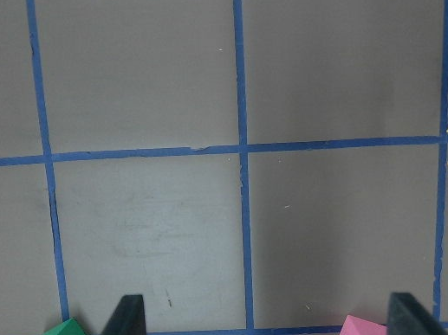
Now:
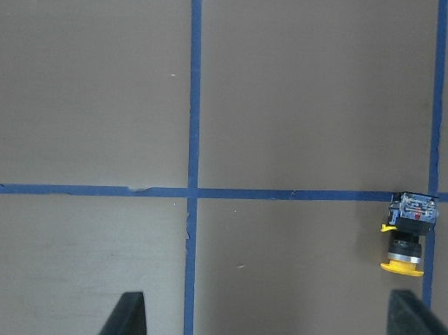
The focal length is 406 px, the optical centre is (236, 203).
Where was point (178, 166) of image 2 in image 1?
[231, 127]
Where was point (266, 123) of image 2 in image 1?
[301, 85]
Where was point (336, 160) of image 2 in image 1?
[362, 112]
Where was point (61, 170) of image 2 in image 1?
[135, 137]
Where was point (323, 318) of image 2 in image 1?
[356, 243]
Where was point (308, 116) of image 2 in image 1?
[336, 76]
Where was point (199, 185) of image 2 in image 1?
[248, 142]
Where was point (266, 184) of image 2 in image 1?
[304, 137]
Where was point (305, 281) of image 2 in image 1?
[339, 214]
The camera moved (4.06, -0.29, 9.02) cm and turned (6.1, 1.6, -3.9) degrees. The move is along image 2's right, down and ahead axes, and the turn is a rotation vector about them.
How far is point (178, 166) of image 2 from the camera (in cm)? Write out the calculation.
Same point in image 1: (231, 127)
Lens distortion: small
With the camera's turn undone = (231, 127) rotated by (-6.1, -1.6, 3.9) degrees = (223, 170)
Disparity in x = 223 - 178 = 45 px
Pixels from centre = 223 - 236 = -13 px
Depth = (focal length * move right - pixels from centre * move ahead) / disparity = (406 * 4.06 - (-13) * 9.02) / 45 = (1648.36 - (-117.26)) / 45 = 1765.62 / 45 = 39.2 cm
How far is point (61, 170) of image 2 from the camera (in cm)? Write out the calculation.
Same point in image 1: (135, 137)
Lens distortion: small
With the camera's turn undone = (135, 137) rotated by (-6.1, -1.6, 3.9) degrees = (127, 173)
Disparity in x = 127 - 61 = 66 px
Pixels from centre = 127 - 236 = -109 px
Depth = (focal length * move right - pixels from centre * move ahead) / disparity = (406 * 4.06 - (-109) * 9.02) / 66 = (1648.36 - (-983.18)) / 66 = 2631.54 / 66 = 39.9 cm
